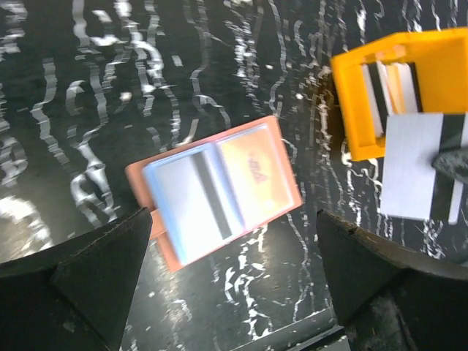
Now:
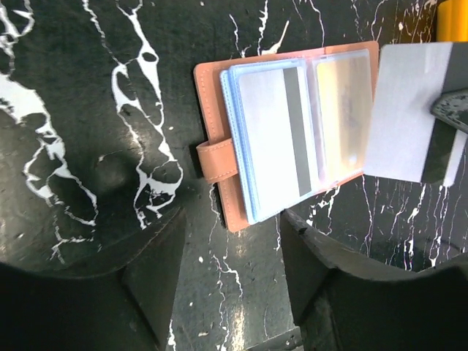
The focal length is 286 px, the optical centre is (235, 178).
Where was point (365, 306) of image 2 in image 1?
on the gripper
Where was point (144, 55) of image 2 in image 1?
[95, 165]
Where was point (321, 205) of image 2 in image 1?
[250, 242]
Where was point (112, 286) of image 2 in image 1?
on the gripper
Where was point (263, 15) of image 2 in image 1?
[173, 121]
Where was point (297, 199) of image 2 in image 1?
[222, 242]
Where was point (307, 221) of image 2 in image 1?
[241, 256]
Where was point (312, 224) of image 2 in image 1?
[247, 258]
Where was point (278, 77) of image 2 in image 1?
[187, 161]
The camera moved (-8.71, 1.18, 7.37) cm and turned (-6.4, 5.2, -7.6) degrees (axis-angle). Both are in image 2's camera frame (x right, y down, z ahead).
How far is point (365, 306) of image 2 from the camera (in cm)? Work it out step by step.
Same point in image 1: it moves with the camera, so can't triangulate
Depth by eye ≈ 5.3 cm
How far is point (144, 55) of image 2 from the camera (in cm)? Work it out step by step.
Same point in image 1: (95, 165)
Lens distortion: small
With the camera's turn undone = (95, 165) rotated by (6.4, -5.2, 7.6) degrees = (64, 110)
Parallax in x = 64 - 144 = -80 px
Pixels from centre = 64 - 235 = -171 px
Depth = (focal length * move right - pixels from centre * move ahead) / parallax = (286 * (-8.71) - (-171) * 7.37) / (-80) = (-2491.06 - (-1260.27)) / (-80) = -1230.79 / (-80) = 15.4 cm
